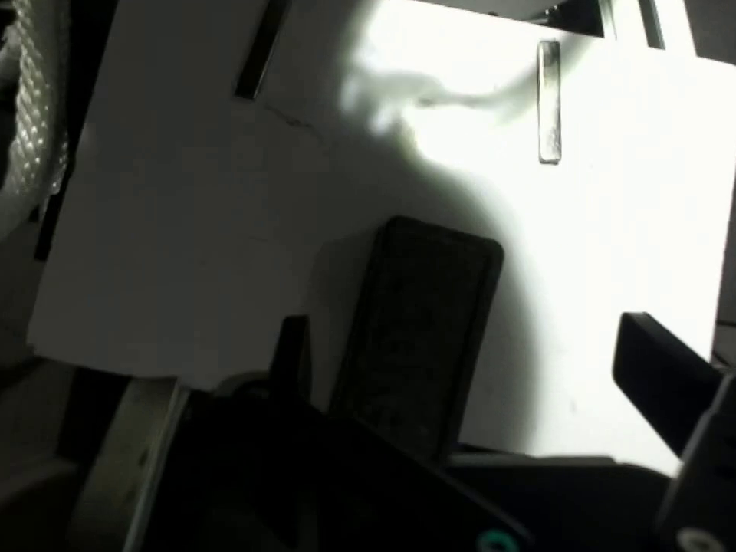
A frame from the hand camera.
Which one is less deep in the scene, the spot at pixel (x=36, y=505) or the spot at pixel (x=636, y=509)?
That would be the spot at pixel (x=636, y=509).
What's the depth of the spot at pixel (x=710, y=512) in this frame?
Close to 7.4cm.
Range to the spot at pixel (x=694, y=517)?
Approximately 7.3cm.
